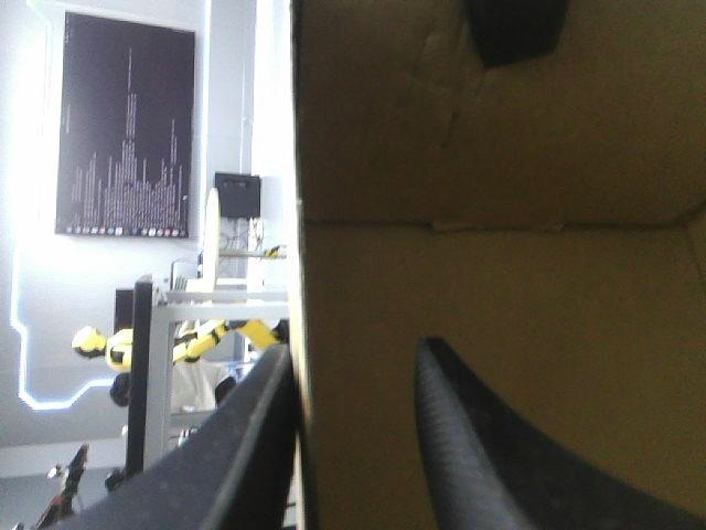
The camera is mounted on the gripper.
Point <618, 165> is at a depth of 0.20 m.
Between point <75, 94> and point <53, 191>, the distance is 0.60 m.
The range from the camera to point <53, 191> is 3.12 m.
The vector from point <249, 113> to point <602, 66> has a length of 3.62 m.
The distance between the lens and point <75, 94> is 3.24 m.
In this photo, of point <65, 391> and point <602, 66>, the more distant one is point <65, 391>.
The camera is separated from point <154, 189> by 3.27 m.
